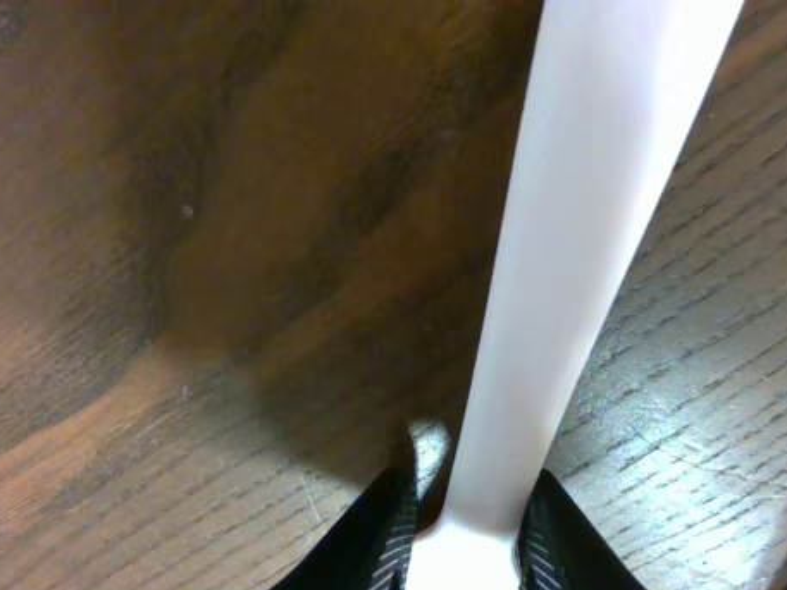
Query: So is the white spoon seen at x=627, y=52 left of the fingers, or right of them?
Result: right
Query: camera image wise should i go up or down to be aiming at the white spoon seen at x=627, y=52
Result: up
